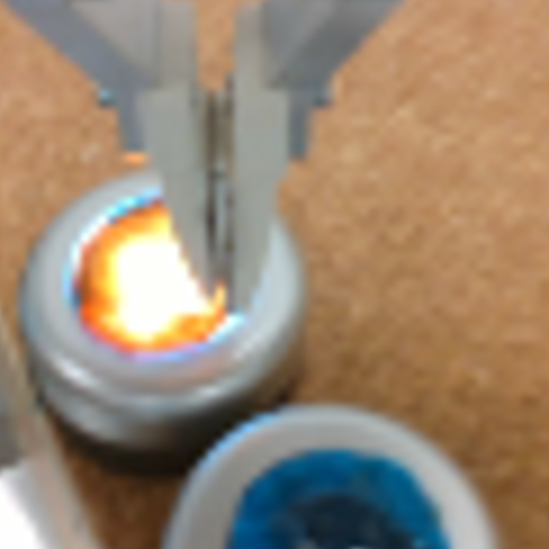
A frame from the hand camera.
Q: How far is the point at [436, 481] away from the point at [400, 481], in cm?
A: 1.1 cm
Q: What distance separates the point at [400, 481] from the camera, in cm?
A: 18.8 cm
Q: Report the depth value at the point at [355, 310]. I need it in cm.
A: 26.4 cm
